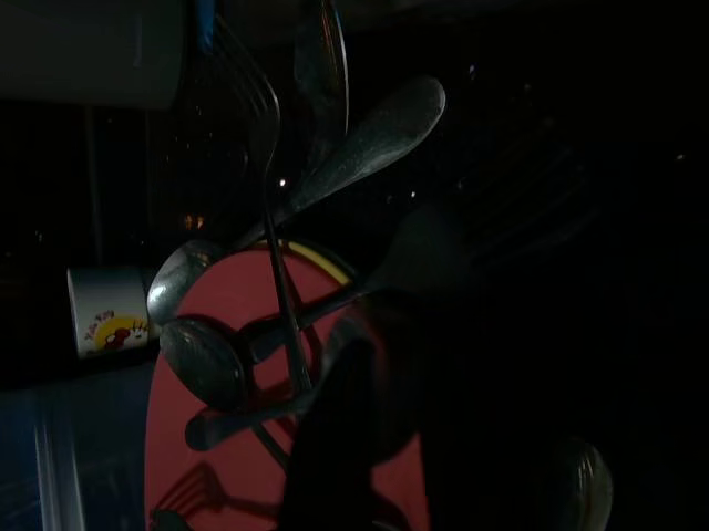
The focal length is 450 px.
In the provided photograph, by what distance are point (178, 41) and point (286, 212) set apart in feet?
0.71

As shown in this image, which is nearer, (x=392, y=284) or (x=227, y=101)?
(x=392, y=284)

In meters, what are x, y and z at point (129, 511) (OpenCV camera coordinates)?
(-0.179, 0.188, 0.341)

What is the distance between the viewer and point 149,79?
12.76 inches

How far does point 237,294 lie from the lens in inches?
8.19

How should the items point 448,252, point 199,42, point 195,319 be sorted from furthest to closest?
point 199,42, point 195,319, point 448,252

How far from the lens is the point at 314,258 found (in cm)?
16.5

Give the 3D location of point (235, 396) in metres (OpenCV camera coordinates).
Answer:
(-0.061, 0.062, 0.215)

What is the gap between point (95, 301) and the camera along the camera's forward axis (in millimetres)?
390

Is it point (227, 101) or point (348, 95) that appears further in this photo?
point (227, 101)

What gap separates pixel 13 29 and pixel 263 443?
28.6 centimetres

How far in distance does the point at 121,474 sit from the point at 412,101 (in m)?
0.37

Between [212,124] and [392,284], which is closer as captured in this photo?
[392,284]

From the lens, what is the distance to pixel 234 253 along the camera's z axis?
205 mm

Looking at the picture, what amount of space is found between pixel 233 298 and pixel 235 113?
0.416ft

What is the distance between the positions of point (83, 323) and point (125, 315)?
33 mm

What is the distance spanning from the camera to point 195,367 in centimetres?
22.4

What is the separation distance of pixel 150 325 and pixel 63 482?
141 millimetres

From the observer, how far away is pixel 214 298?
22.2 centimetres

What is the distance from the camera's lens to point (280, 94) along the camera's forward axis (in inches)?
8.95

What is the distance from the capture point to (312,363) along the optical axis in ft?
0.47

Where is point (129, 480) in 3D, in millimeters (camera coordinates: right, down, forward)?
(-186, 171, 354)

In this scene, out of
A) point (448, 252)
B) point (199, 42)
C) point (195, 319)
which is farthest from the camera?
point (199, 42)
